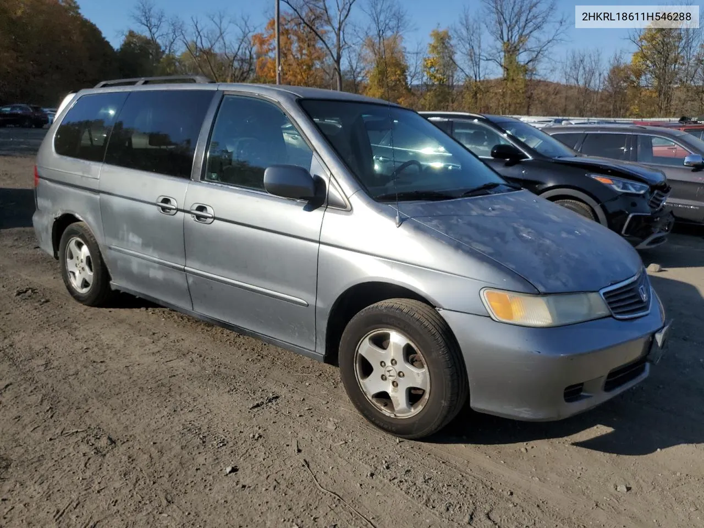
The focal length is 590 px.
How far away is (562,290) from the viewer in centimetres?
282

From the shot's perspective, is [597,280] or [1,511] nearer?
[1,511]

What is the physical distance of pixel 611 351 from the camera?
2.85 m

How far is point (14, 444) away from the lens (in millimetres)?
2980

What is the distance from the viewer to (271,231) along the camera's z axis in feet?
11.6

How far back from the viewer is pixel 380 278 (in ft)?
10.1

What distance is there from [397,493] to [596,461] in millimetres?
1080

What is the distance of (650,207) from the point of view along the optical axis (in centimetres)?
702

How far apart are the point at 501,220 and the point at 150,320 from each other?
2.96 metres

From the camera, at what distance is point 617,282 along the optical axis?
3090mm

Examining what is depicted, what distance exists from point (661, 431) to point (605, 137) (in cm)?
710

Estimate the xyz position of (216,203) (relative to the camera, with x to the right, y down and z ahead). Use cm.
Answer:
(-86, -39, 380)

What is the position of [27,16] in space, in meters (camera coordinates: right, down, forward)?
(-30.98, -23.68, 56.78)

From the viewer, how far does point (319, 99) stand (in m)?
3.89

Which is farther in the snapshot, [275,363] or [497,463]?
[275,363]

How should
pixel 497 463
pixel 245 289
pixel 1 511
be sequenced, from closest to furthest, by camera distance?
pixel 1 511, pixel 497 463, pixel 245 289

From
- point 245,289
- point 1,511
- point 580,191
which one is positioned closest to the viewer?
point 1,511

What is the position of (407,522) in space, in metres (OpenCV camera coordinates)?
(0.23, 1.08, 2.48)

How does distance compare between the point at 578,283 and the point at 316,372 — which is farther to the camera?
the point at 316,372

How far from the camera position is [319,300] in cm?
334

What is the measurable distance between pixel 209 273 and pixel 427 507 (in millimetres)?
2060

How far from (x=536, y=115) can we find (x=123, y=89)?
38036 millimetres

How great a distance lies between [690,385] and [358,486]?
248cm
